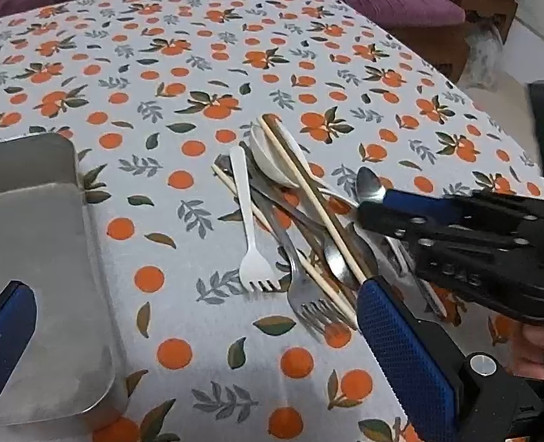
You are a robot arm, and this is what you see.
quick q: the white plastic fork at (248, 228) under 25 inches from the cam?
yep

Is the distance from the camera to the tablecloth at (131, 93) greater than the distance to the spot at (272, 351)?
yep

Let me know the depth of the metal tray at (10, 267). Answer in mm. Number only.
241

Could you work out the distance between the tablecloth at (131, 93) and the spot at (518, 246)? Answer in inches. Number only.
14.9

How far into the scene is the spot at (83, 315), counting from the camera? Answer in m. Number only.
0.235

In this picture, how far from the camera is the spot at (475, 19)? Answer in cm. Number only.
141.1

